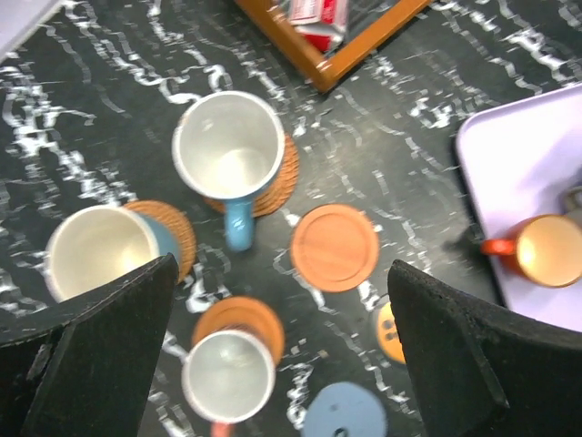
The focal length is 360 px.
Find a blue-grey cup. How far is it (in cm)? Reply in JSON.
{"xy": [229, 136], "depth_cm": 32.8}
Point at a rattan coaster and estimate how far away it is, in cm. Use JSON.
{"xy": [160, 211], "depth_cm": 36.9}
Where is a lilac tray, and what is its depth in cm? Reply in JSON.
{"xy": [520, 147], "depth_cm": 37.2}
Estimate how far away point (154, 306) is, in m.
0.125
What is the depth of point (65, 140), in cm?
38.1
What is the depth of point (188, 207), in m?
0.374
